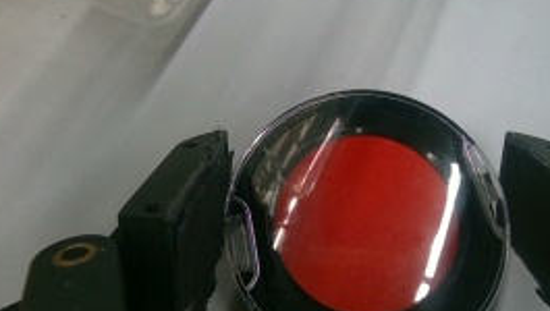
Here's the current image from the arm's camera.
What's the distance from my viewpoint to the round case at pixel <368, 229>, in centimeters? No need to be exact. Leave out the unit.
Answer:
8
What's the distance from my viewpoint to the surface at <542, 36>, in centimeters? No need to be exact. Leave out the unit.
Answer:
12
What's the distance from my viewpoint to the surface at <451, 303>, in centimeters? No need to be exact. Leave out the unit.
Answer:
8
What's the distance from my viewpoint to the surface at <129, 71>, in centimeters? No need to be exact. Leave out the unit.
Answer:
13
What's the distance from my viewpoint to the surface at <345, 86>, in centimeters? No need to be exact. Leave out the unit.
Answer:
12
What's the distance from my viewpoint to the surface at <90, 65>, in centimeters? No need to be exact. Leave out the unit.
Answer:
13
